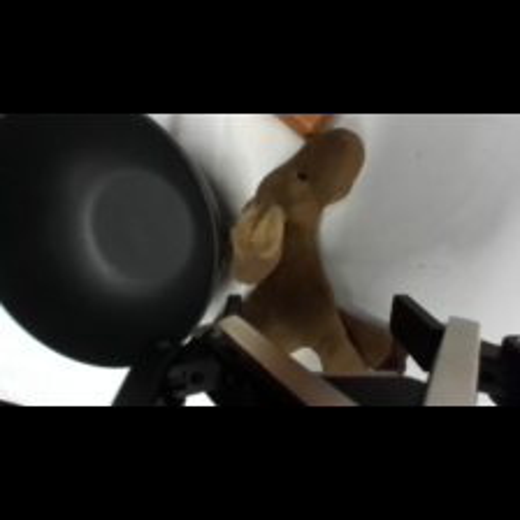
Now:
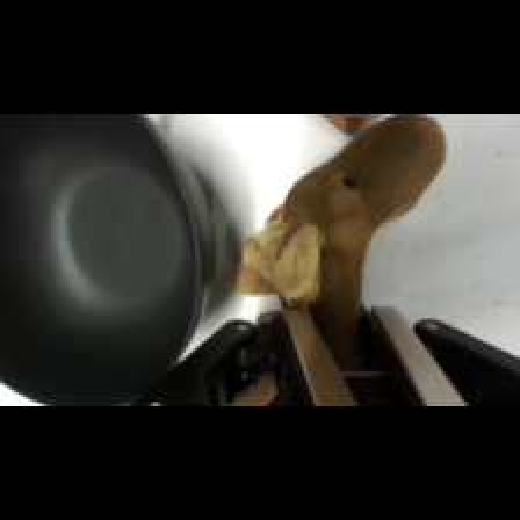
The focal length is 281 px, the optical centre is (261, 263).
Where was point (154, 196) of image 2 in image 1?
[164, 196]
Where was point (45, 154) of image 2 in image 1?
[75, 165]
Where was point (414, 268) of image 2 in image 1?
[363, 243]
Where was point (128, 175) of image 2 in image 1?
[142, 179]
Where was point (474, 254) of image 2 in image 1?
[403, 231]
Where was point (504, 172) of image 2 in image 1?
[420, 173]
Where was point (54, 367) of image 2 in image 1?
[90, 334]
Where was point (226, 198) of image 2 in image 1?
[221, 196]
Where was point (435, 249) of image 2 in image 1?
[376, 229]
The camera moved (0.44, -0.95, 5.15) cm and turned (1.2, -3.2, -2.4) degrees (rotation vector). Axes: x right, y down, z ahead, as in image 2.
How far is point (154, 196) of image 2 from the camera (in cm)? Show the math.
Match in image 1: (164, 196)
Lens distortion: small
Corrected for the turn = (164, 196) rotated by (-1.2, 3.2, 2.4) degrees = (184, 200)
Parallax in x = 184 - 154 = 30 px
Pixels from centre = 184 - 261 = -77 px
Depth = (focal length * move right - pixels from centre * move ahead) / parallax = (281 * 0.44 - (-77) * 5.15) / 30 = (123.64 - (-396.55)) / 30 = 520.19 / 30 = 17.3 cm
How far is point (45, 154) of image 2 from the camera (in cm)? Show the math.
Match in image 1: (75, 165)
Lens distortion: small
Corrected for the turn = (75, 165) rotated by (-1.2, 3.2, 2.4) degrees = (102, 168)
Parallax in x = 102 - 45 = 57 px
Pixels from centre = 102 - 261 = -159 px
Depth = (focal length * move right - pixels from centre * move ahead) / parallax = (281 * 0.44 - (-159) * 5.15) / 57 = (123.64 - (-818.85)) / 57 = 942.49 / 57 = 16.5 cm
